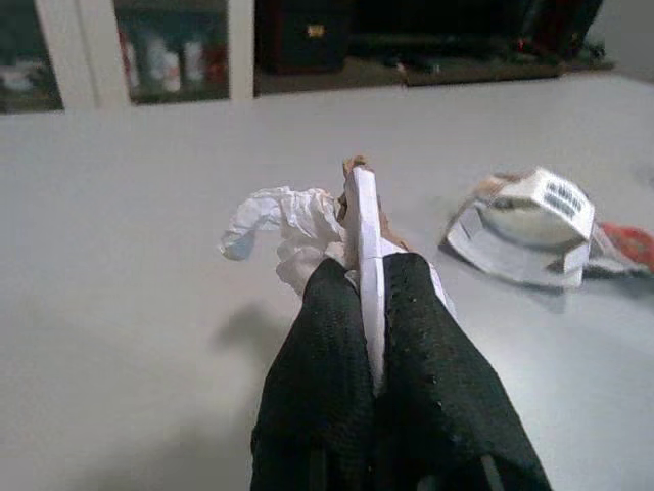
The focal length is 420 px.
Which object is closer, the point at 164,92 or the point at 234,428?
the point at 234,428

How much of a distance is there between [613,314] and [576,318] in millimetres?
31

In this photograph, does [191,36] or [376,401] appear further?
[191,36]

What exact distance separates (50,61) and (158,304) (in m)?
0.758

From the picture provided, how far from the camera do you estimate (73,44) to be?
0.766m

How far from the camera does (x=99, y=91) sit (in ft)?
2.728

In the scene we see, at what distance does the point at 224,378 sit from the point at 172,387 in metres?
0.024

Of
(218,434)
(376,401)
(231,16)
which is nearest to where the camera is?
(376,401)

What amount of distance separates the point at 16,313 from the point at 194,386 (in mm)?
111

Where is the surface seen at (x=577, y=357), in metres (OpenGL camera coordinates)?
(0.145, -0.065, -0.236)

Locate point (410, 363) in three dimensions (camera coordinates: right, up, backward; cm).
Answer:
(1.2, -1.8, -6.1)

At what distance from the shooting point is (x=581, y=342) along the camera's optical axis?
24.9cm

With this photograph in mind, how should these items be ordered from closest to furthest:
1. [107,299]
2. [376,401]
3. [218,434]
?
[376,401]
[218,434]
[107,299]

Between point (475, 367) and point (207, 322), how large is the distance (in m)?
0.196

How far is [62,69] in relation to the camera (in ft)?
2.549

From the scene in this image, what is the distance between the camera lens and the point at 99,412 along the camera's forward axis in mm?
183

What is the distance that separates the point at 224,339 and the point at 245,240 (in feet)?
0.366

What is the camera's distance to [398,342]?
65 mm

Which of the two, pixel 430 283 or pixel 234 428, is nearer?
pixel 430 283

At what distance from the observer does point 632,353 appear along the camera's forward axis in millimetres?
244

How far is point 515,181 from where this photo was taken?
0.327 metres

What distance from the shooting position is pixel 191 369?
0.207 metres

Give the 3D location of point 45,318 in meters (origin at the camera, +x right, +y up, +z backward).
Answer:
(-0.151, -0.040, -0.223)
